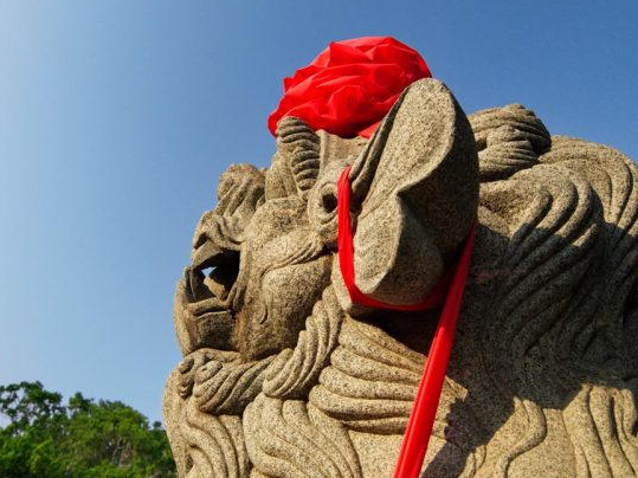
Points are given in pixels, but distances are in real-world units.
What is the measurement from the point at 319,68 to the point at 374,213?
6.31 feet

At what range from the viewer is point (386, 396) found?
2.21 meters

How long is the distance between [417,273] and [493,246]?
1.61ft

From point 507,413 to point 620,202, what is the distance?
118 cm

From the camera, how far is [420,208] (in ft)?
6.89

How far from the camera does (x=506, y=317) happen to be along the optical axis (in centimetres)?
235

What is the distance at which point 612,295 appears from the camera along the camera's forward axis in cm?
259

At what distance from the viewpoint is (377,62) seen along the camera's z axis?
3660 millimetres

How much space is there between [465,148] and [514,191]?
643mm

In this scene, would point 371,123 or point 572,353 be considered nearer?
point 572,353

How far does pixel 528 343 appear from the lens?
2324 millimetres

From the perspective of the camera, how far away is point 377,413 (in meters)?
2.19

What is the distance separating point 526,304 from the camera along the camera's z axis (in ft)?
7.74

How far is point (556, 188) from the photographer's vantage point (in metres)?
2.56

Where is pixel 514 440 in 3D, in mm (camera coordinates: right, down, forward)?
(627, 648, 2050)

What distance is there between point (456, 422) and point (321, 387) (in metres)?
0.52

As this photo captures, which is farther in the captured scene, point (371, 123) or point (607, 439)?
point (371, 123)

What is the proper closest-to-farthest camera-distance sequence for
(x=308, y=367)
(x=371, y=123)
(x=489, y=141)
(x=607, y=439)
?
(x=607, y=439) < (x=308, y=367) < (x=489, y=141) < (x=371, y=123)

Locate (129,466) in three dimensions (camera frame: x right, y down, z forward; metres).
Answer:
(-5.52, 6.64, 18.33)

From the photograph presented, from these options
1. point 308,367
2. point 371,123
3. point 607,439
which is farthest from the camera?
point 371,123

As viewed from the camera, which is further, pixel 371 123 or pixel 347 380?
pixel 371 123

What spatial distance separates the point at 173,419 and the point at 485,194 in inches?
70.3

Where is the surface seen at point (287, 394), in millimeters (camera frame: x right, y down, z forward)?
(-123, 594, 2413)
